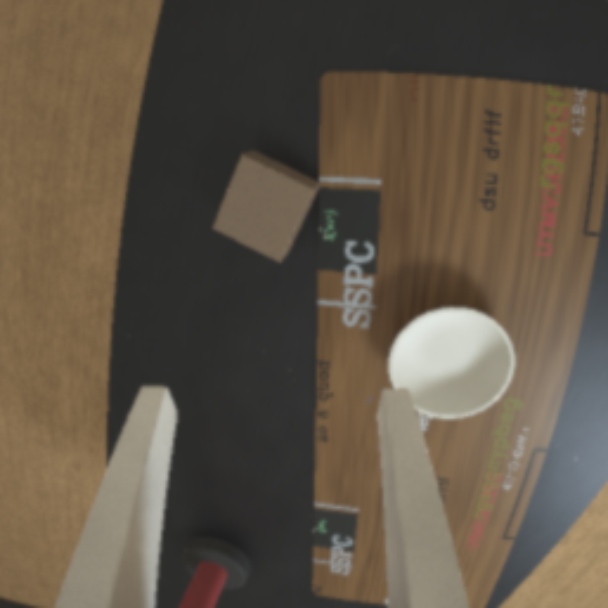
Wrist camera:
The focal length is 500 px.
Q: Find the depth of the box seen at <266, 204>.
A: approx. 372 mm
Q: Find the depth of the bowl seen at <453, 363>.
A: approx. 416 mm
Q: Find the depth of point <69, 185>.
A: approx. 1226 mm
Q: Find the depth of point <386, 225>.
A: approx. 387 mm
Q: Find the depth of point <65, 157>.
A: approx. 1196 mm
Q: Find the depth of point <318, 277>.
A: approx. 421 mm
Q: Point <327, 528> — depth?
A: approx. 534 mm
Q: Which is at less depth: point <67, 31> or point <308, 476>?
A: point <308, 476>
